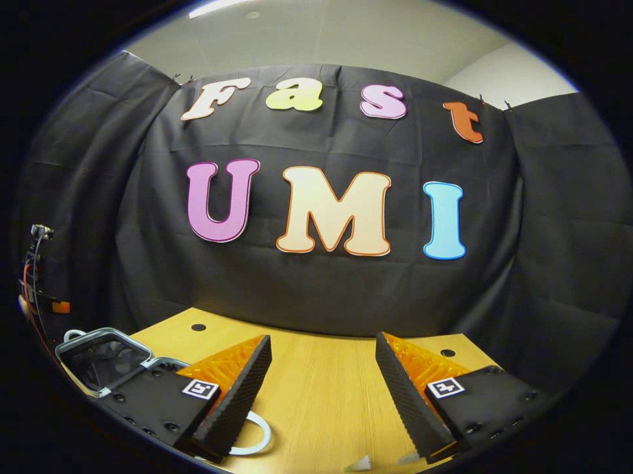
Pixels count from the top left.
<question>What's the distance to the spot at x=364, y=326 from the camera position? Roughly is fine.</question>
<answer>~67 cm</answer>
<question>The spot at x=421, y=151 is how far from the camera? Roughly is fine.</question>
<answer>~67 cm</answer>
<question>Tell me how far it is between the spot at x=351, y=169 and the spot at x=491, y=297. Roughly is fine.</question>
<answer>~87 cm</answer>
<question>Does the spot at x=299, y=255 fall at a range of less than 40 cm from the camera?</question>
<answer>no</answer>
